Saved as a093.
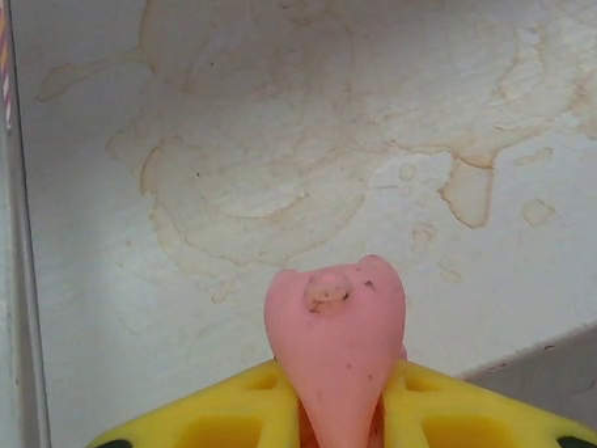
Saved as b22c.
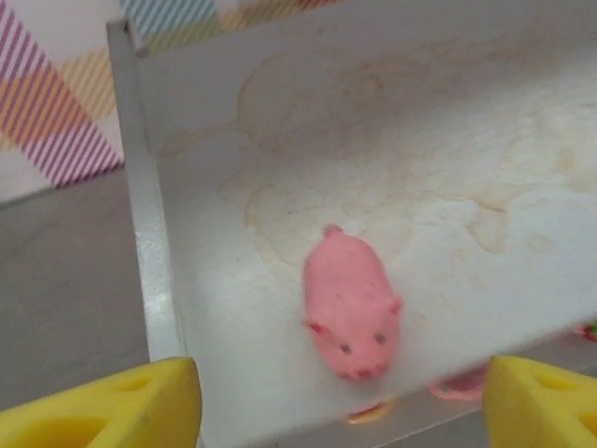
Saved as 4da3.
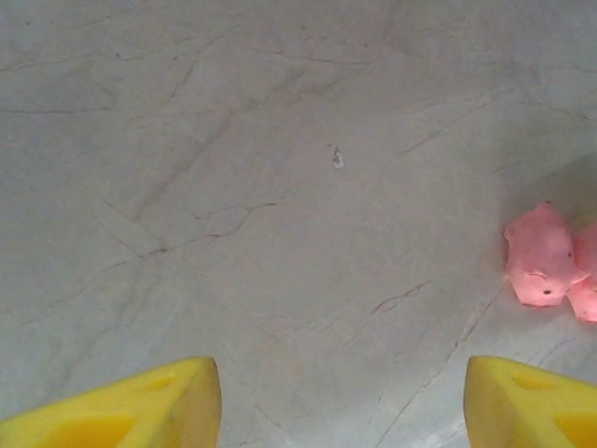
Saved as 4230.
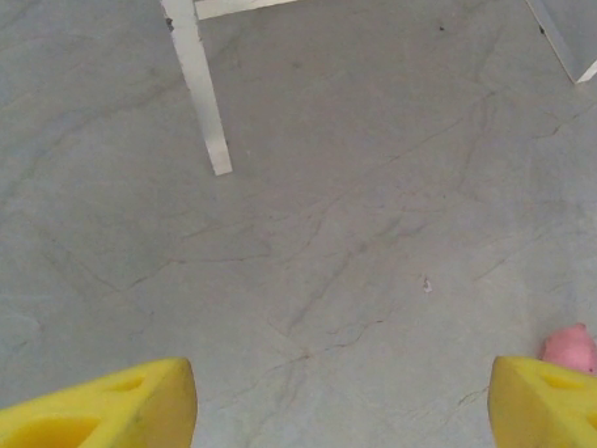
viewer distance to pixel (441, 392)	311 mm
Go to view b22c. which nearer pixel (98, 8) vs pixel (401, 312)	Pixel (401, 312)
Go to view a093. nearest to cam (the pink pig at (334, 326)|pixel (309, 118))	The pink pig at (334, 326)
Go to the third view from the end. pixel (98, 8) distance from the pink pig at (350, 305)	452 mm
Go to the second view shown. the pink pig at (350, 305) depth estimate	165 mm
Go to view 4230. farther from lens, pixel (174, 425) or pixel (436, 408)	Pixel (436, 408)
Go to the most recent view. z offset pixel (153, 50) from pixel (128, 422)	309 mm
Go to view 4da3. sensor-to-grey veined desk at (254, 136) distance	239 mm
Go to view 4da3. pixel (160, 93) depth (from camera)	235 mm
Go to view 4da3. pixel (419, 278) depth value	240 mm
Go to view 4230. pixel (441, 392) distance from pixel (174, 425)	257 mm
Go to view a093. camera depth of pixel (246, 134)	160 mm
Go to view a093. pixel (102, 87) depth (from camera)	176 mm
